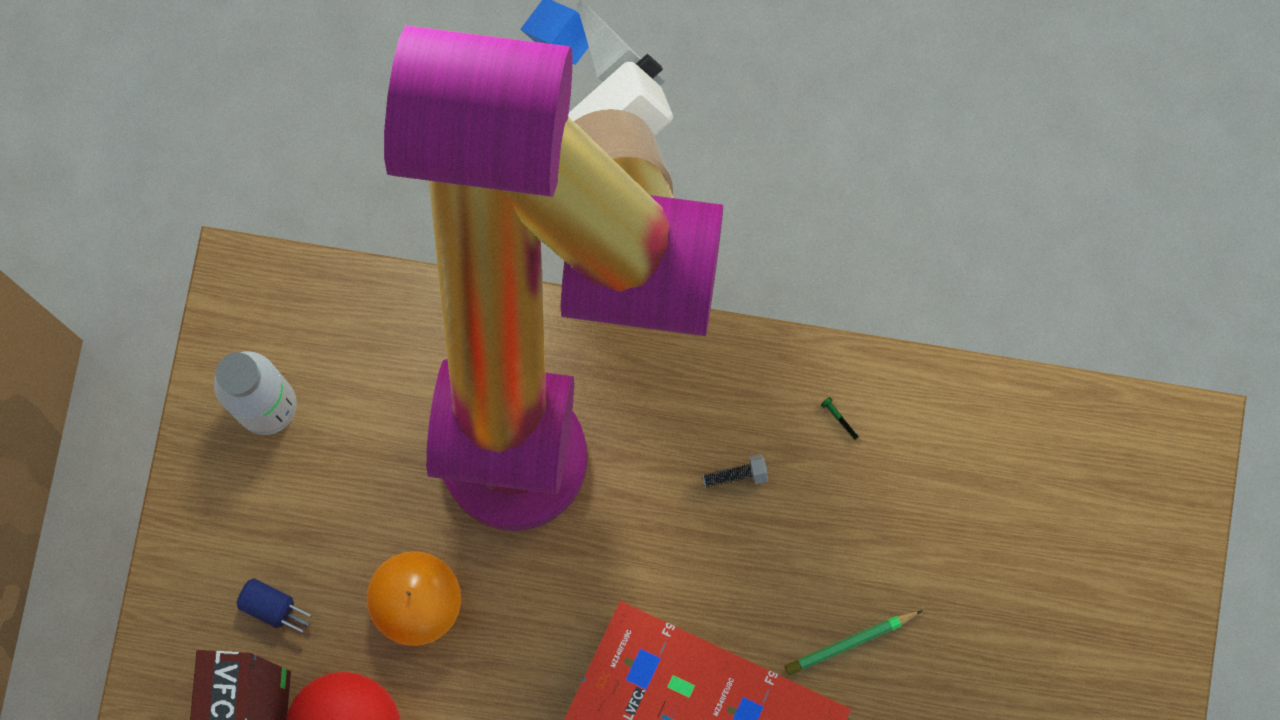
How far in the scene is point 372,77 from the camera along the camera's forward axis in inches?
103.56

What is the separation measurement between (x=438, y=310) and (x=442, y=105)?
1.896ft

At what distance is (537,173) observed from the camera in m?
1.313

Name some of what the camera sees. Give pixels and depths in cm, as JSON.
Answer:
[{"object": "bottle", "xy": [254, 392], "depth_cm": 174.9}]

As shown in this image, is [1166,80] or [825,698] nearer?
[825,698]

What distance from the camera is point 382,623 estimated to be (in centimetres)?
177.2

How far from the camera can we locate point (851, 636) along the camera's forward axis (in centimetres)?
181.0

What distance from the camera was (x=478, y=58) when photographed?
1.310 metres

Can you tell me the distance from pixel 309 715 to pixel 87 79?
111.4cm

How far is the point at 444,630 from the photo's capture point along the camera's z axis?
70.18 inches

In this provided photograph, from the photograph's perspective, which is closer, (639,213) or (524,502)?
(639,213)

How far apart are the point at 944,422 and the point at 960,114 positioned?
834 mm

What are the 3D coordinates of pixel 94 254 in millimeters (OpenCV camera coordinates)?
(-578, -112, 2597)

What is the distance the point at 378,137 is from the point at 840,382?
0.914 meters

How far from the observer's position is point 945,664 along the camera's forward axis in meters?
1.810

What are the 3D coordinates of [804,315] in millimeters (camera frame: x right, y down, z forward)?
(173, -47, 2571)

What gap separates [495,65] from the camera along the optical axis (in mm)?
1307
